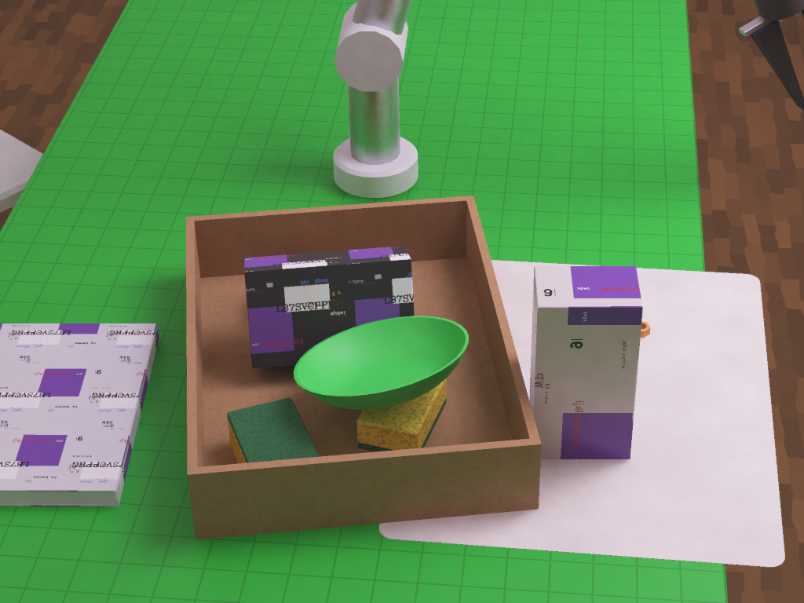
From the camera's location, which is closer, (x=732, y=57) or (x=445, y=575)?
(x=445, y=575)

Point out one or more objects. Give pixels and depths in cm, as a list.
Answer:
- box (585, 359): 142.7 cm

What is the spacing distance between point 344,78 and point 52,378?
463 mm

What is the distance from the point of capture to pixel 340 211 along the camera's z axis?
1705mm

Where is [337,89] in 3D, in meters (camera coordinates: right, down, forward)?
(-0.082, -0.268, 2.072)

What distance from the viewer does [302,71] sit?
2.113 m

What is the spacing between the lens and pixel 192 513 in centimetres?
140.1

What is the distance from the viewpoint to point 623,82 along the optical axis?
207.2 centimetres

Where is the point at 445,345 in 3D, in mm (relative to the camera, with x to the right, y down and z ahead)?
(40, 41, 1526)

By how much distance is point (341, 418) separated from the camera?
60.75 inches

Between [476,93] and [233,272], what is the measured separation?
0.480 m

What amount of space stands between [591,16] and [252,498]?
1064mm

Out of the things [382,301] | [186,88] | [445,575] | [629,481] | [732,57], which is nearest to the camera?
[445,575]

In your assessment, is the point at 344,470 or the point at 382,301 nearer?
the point at 344,470

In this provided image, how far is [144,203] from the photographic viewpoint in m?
1.861

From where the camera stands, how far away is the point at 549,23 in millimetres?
2209

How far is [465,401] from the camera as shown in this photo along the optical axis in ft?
5.119

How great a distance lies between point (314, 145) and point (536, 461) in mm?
674
